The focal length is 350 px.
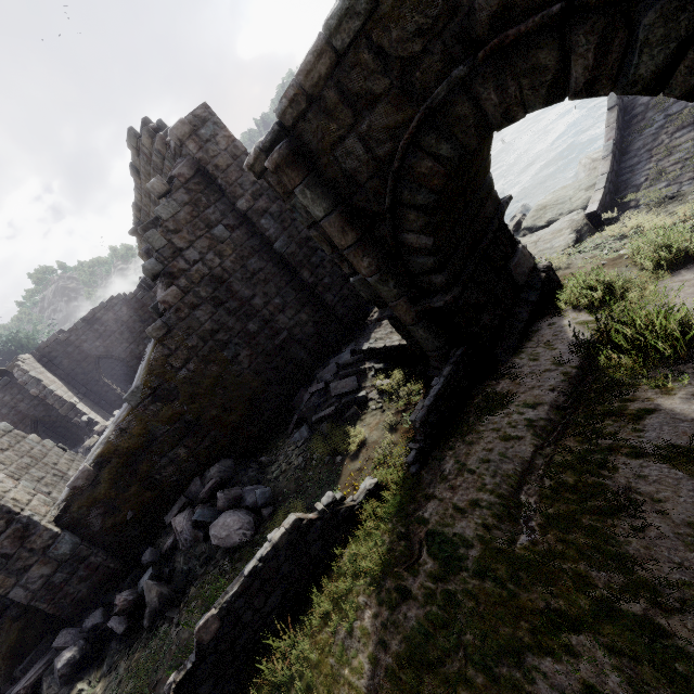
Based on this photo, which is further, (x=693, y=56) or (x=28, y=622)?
(x=28, y=622)

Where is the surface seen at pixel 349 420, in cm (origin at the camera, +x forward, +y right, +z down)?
(832, 7, 176)

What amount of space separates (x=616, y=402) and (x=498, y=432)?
1.49 meters

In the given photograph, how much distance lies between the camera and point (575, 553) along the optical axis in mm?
3332

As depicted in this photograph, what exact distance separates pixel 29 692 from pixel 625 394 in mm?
11294

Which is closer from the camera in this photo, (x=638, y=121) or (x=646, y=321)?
(x=646, y=321)

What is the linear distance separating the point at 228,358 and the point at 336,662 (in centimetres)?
734

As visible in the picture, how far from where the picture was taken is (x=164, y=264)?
350 inches

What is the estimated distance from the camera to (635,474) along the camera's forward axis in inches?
141

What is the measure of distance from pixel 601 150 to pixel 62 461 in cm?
2312

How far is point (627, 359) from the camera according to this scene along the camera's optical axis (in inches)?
194

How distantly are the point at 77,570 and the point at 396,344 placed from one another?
341 inches

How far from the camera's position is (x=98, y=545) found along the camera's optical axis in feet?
26.2

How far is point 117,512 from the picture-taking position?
8141 millimetres

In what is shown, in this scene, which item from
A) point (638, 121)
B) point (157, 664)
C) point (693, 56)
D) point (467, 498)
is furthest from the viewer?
point (638, 121)

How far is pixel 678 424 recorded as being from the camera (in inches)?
148

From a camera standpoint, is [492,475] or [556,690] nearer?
[556,690]

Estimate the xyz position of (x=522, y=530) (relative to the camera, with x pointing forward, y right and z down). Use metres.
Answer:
(3.75, 1.89, 1.99)

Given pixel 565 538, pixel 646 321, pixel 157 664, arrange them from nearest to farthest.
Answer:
pixel 565 538, pixel 646 321, pixel 157 664

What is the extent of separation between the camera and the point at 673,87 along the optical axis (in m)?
2.80

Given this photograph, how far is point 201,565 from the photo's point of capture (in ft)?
23.2

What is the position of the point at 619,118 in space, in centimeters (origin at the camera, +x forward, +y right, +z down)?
(1167, 917, -768)

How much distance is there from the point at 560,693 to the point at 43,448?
15.1 meters
